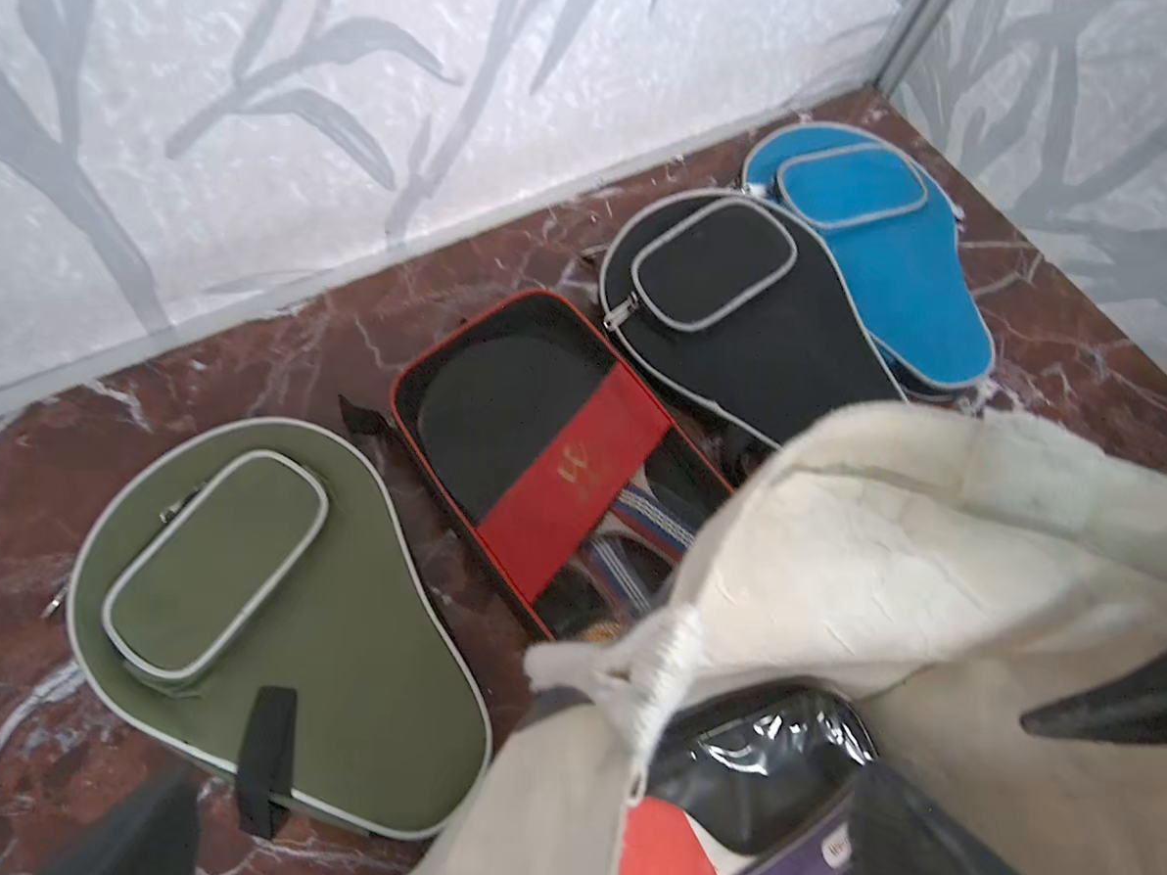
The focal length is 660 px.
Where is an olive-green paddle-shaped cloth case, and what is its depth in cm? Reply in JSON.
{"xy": [242, 581], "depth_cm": 41.1}
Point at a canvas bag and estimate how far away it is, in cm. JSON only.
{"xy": [947, 561], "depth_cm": 23.7}
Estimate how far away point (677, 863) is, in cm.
33.8
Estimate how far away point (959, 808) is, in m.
0.362
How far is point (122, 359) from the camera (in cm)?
49.4
